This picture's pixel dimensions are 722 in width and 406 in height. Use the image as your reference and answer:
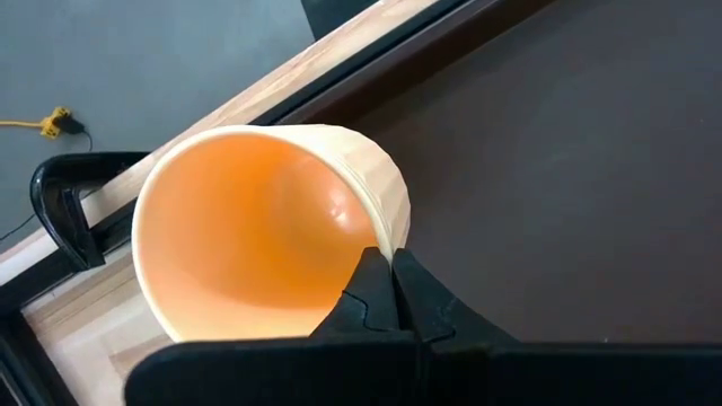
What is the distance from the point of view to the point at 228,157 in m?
0.127

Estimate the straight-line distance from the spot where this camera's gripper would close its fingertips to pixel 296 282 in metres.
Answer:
0.062

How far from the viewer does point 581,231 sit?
0.724 feet

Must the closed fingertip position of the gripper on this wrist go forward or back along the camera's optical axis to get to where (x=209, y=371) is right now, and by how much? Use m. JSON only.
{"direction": "back", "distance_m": 0.075}

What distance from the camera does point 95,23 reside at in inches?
44.40

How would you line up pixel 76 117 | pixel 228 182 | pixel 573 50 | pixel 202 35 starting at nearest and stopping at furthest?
1. pixel 228 182
2. pixel 573 50
3. pixel 202 35
4. pixel 76 117

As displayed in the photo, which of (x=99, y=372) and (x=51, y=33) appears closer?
(x=99, y=372)

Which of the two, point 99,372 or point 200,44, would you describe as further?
point 200,44

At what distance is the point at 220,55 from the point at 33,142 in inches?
28.90

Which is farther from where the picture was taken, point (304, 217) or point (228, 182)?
point (304, 217)

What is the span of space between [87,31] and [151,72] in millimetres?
256

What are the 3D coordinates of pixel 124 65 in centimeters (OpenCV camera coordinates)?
(-74.6, -43.9, 112.7)

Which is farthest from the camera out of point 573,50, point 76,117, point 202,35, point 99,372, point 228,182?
point 76,117

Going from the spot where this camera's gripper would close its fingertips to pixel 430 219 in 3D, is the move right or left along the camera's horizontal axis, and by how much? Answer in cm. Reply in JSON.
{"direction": "right", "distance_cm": 3.2}

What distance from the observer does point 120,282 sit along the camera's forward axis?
27.8 cm

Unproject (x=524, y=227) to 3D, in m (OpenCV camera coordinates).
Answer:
(0.099, 0.013, 0.226)

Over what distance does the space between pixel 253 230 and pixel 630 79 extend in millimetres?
222

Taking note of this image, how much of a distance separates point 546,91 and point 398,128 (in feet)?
0.293

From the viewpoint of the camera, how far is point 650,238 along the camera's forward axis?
0.215 m

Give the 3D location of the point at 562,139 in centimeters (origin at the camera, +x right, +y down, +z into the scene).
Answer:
(11.8, -4.0, 21.6)

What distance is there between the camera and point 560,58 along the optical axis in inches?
8.31

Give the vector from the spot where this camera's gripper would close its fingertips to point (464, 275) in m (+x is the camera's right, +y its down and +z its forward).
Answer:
(0.054, 0.025, 0.125)

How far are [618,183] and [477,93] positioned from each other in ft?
0.324

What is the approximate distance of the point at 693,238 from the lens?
0.211 metres

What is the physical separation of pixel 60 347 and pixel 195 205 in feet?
0.914

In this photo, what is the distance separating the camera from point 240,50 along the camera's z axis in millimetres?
1063

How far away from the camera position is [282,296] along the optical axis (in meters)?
0.148
